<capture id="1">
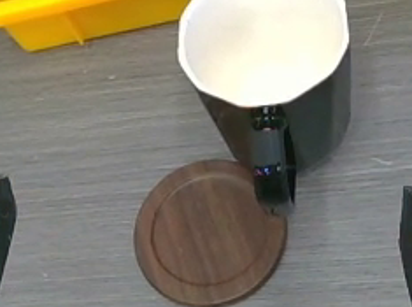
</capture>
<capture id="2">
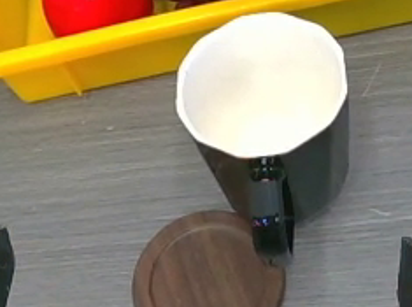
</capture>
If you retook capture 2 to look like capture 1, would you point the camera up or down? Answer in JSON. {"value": "down"}
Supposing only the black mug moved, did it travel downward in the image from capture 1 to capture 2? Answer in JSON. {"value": "yes"}
